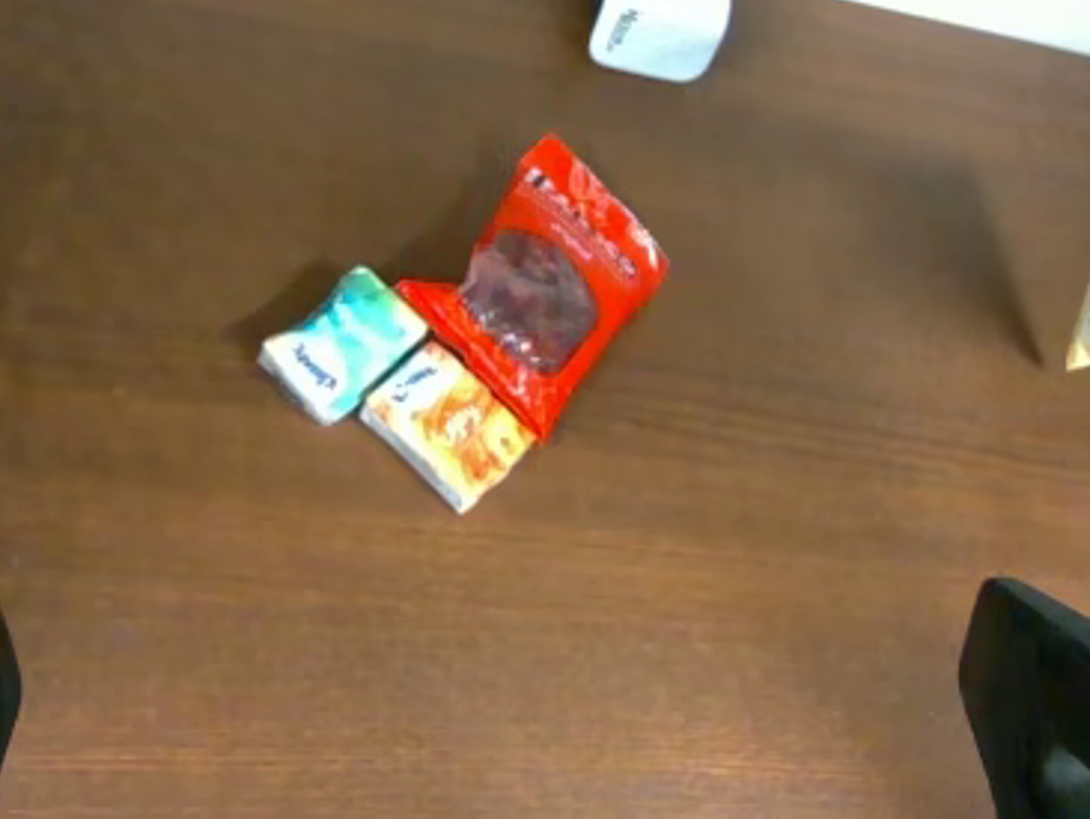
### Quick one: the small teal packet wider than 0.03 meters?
yes

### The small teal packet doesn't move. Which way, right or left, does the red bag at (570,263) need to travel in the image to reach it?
left

